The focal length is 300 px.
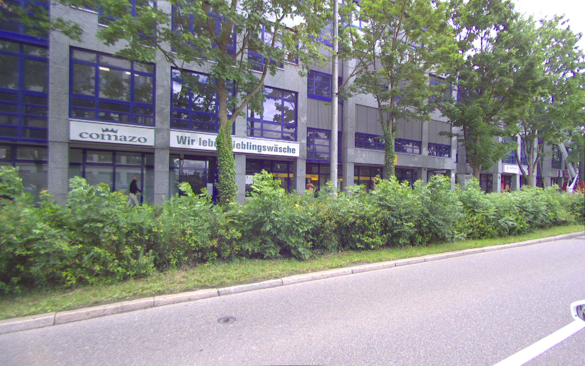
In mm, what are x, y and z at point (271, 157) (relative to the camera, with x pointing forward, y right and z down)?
(19483, -1497, -1712)

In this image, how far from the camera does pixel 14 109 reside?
455 inches

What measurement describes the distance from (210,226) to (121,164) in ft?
40.1

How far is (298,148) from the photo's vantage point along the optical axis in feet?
57.0

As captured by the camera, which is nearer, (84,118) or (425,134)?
(84,118)

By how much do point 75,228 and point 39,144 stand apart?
1263cm

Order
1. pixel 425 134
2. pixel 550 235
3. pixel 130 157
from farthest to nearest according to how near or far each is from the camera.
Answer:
1. pixel 425 134
2. pixel 130 157
3. pixel 550 235

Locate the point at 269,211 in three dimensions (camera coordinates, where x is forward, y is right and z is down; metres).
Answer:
(5.53, -0.47, 0.47)

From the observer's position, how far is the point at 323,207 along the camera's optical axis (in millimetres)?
6422

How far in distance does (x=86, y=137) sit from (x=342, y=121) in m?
13.9

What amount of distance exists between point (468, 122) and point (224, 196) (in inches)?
574

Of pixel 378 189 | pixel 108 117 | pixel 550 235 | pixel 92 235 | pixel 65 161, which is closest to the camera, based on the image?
pixel 92 235

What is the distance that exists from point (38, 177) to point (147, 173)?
4.42 meters

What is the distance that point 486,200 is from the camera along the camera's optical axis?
9.45m

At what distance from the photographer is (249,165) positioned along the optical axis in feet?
61.4

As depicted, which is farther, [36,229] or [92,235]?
[92,235]

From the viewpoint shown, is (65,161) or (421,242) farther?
(65,161)

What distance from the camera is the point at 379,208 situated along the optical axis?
7.22 m

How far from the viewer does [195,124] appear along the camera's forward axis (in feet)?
47.5

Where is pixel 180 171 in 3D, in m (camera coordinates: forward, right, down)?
(16.59, -6.33, -0.72)

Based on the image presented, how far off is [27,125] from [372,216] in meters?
13.5

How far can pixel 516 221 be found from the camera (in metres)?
10.1

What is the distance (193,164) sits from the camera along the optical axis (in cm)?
1694
